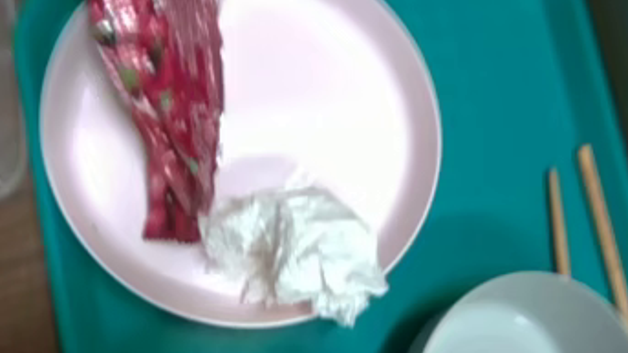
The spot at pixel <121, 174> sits 275 mm from the camera.
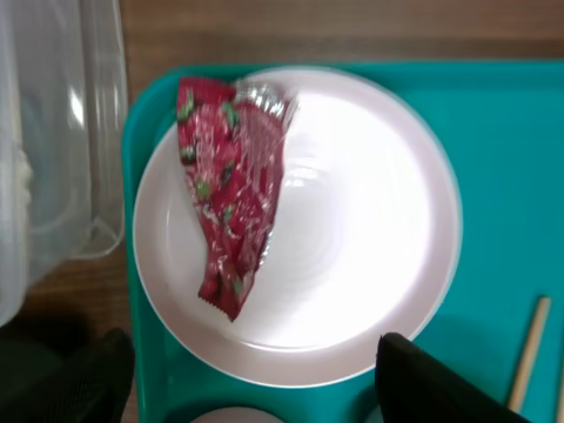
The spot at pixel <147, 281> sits 217 mm from the camera.
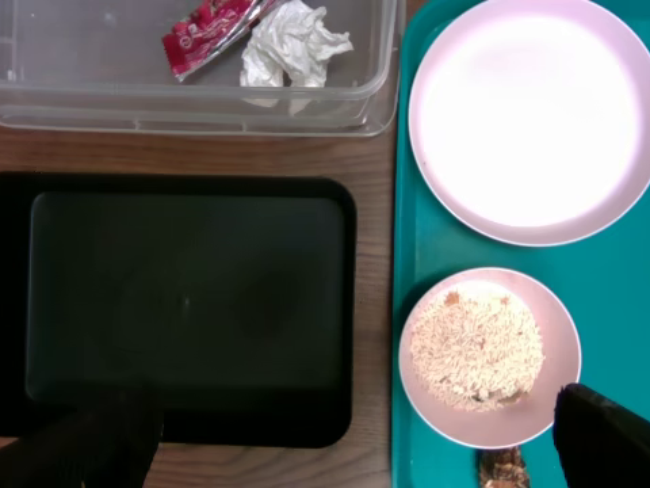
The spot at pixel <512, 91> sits 323 mm from the camera.
